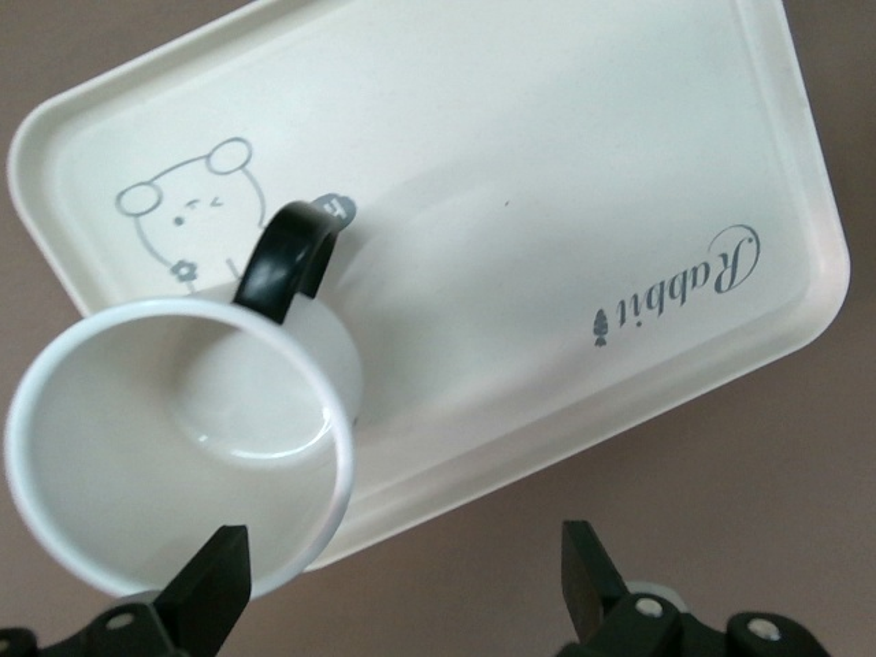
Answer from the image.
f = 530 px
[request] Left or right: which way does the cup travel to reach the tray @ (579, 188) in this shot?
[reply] Right.
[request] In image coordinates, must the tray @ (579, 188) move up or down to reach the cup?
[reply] Down.
